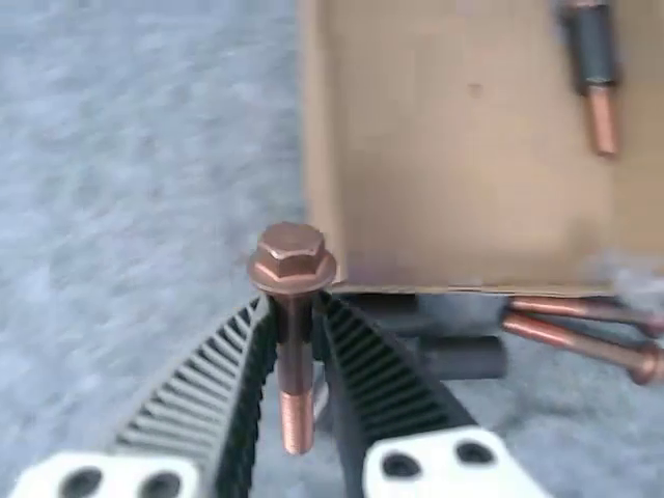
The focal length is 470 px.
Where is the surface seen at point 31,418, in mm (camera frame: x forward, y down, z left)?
(182, 65, 117)

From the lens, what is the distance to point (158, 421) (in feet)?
0.273

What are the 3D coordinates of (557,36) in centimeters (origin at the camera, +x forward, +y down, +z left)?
(22.6, -10.4, -10.9)

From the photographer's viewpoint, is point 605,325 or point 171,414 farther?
point 605,325

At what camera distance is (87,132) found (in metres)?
0.198

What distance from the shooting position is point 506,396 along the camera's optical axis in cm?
19.6

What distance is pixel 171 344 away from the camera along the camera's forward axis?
189mm

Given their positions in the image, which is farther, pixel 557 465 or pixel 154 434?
pixel 557 465

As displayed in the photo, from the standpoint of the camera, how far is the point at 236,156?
0.205 m

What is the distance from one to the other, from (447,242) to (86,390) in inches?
6.42

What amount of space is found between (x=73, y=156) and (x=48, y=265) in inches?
1.81

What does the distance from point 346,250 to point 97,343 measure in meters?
0.108

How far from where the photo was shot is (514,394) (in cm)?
19.6

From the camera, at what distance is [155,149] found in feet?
0.660

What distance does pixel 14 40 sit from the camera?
0.194m

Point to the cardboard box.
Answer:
(319, 156)

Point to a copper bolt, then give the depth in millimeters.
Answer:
[293, 265], 110 millimeters

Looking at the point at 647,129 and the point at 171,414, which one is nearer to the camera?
the point at 171,414

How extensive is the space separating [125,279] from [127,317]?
0.051 ft
